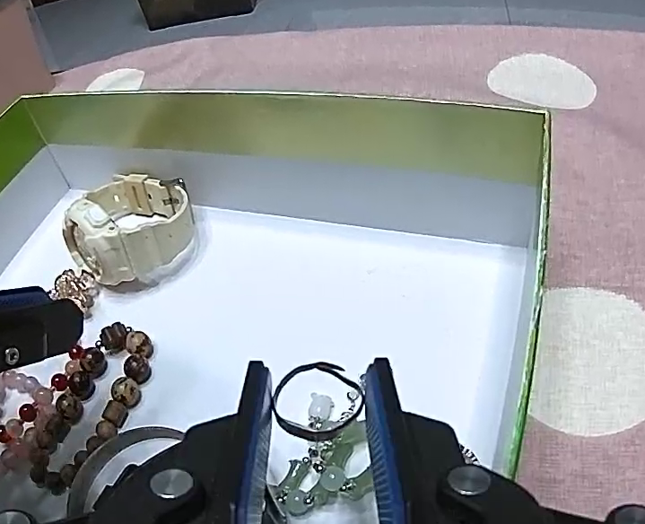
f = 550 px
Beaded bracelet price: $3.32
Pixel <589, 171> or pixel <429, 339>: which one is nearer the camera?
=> It's pixel <429, 339>.
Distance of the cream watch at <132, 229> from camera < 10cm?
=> nope
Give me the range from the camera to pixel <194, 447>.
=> 9.2cm from the camera.
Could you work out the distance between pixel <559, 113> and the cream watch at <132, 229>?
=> It's about 24.4cm.
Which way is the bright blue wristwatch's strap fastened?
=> The wristwatch is cream, not bright blue, and its strap is looped closed with the buckle toward the back.
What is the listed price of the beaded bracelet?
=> $3.32
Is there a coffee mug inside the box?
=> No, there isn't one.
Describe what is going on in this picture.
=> A gripper reaches into an open white box with green upper sides, with a thin dark ring between its jaws. Inside the box are a cream watch, beaded jewelry in brown, pink and red, and a piece with pale green parts. The box sits on a pink cloth with large pale dots.
